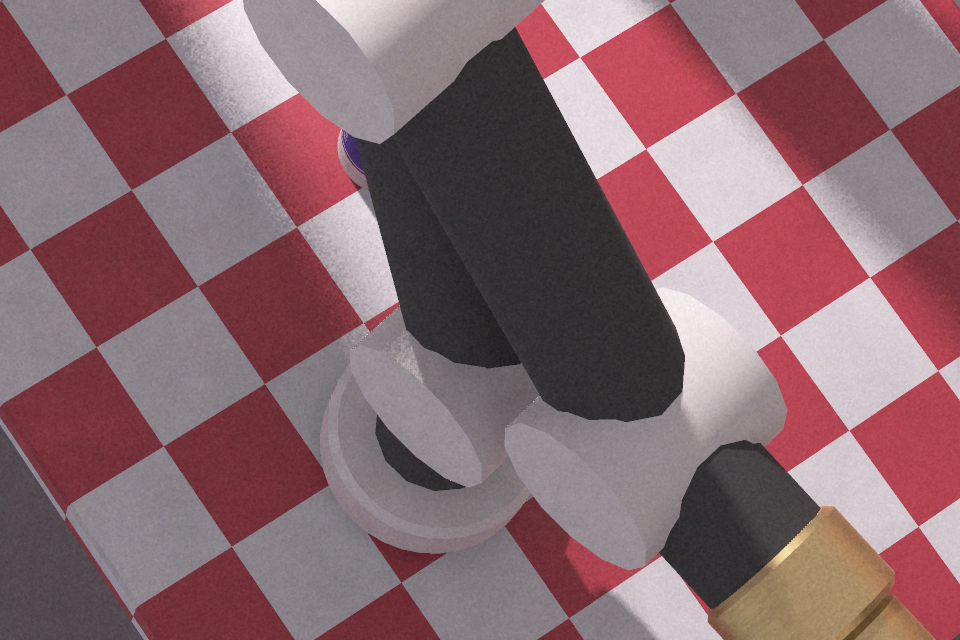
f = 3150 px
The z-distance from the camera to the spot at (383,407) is 4 feet.
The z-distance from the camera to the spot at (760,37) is 5 feet.
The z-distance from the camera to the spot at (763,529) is 4 feet.
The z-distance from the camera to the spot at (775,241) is 5 feet.
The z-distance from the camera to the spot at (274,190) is 5 feet.
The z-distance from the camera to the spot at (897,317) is 5 feet.
